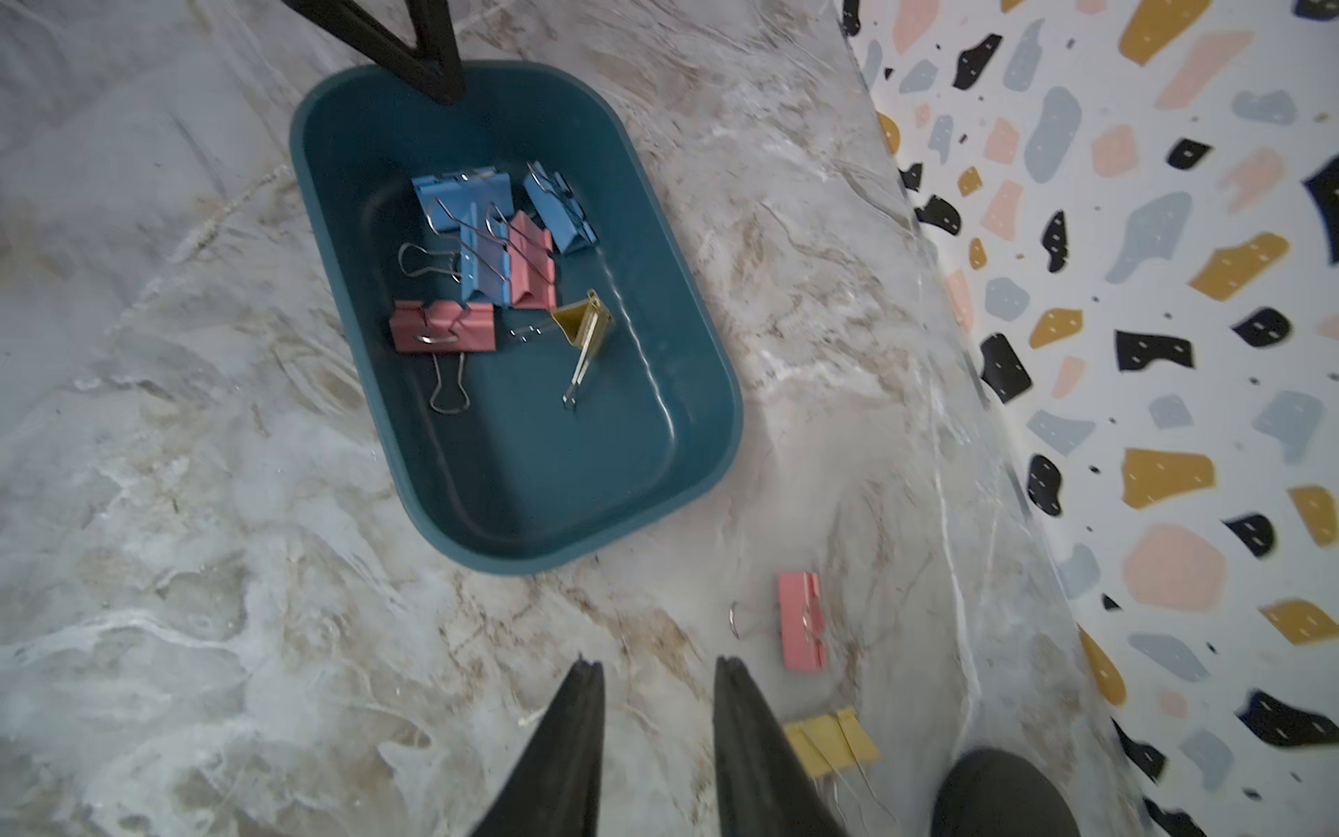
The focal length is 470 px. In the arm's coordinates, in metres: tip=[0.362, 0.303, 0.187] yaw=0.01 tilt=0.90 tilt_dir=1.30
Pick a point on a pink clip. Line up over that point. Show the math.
Pink clip: at (801, 621)
Where the gripper would land: (555, 643)
Offset right in the image ≈ 0.139 m
Offset up in the image ≈ 0.011 m
Image right, in the arm's axes = (cos(yaw), sin(yaw)) = (cos(0.01), sin(0.01)) = (1.000, 0.010)
Image up, in the arm's axes = (-sin(yaw), cos(yaw)) = (-0.010, 1.000)
Move = offset right × image right + offset up × image up = 0.139 × (1.000, 0.010) + 0.011 × (-0.010, 1.000) = (0.139, 0.012) m
Goal = tip + move = (0.362, 0.303) + (0.139, 0.012) = (0.501, 0.315) m
Length of the move = √(0.139² + 0.012²) = 0.140 m
Already lined up (within 0.02 m)? 0.140 ≥ 0.02, so no
